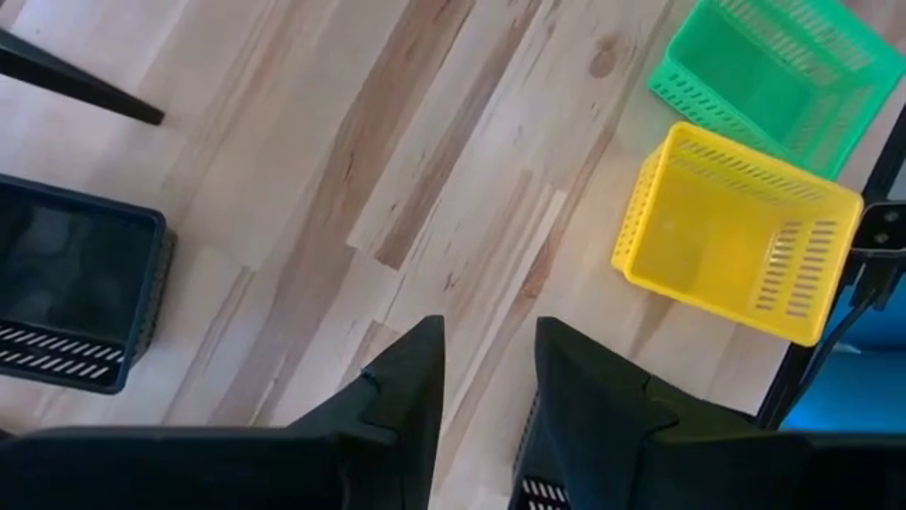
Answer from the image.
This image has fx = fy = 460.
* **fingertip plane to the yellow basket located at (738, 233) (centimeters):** 26
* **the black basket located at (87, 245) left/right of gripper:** left
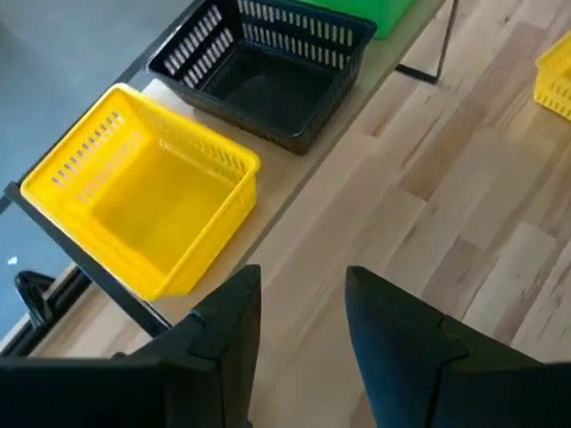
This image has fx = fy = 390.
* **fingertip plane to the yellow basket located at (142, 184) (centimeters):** 23
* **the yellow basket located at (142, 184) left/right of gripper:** left
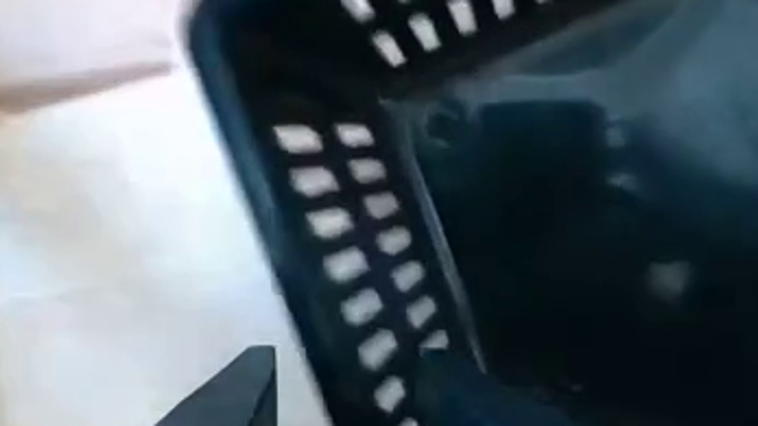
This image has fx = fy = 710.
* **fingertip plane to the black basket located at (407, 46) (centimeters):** 4
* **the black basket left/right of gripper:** right
